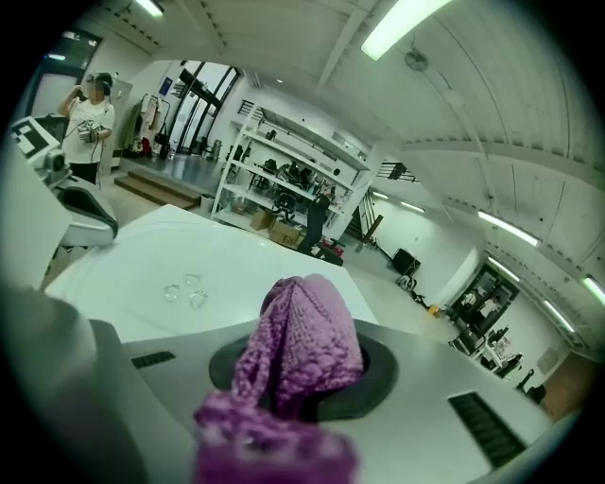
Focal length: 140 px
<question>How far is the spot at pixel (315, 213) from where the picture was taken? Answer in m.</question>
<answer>1.71</answer>
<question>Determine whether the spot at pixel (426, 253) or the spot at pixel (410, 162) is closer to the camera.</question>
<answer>spot at pixel (410, 162)</answer>
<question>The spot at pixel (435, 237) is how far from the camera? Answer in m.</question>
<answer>3.70</answer>
